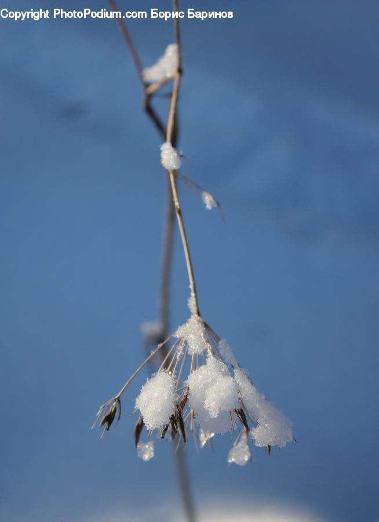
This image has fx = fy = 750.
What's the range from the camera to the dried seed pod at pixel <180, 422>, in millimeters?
162 mm

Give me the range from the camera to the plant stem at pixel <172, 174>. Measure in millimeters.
176 mm

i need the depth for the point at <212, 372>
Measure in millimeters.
165 mm

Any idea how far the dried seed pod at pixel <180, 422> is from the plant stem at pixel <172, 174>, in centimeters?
6 cm

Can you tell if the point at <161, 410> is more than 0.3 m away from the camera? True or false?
false

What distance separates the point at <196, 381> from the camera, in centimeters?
16 cm

